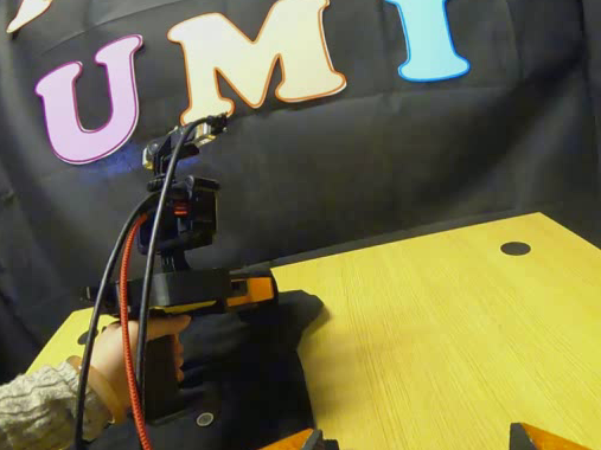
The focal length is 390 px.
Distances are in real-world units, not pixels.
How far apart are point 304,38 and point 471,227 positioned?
574 mm

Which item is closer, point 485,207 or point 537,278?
point 537,278

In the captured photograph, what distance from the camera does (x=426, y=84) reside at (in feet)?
2.553

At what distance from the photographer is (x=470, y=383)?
1.053 ft

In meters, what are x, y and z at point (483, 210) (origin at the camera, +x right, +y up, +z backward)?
(0.431, 0.053, -0.866)

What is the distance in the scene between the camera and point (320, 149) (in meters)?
0.821

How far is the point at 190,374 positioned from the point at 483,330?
35.8cm

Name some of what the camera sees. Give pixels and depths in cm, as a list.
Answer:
- table [459,354]: 36.7 cm
- garment [240,383]: 40.3 cm

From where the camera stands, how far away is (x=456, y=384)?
32.4cm

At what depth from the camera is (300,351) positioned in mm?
459

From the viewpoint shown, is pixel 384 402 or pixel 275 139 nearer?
pixel 384 402

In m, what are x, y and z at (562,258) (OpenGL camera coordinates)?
(0.396, -0.044, -0.499)

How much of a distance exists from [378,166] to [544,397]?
64.9cm

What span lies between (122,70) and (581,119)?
3.631ft

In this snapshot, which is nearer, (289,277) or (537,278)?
(537,278)

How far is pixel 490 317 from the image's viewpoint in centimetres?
41.3

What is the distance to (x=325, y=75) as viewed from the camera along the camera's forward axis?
779 millimetres

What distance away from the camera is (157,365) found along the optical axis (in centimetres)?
26.8
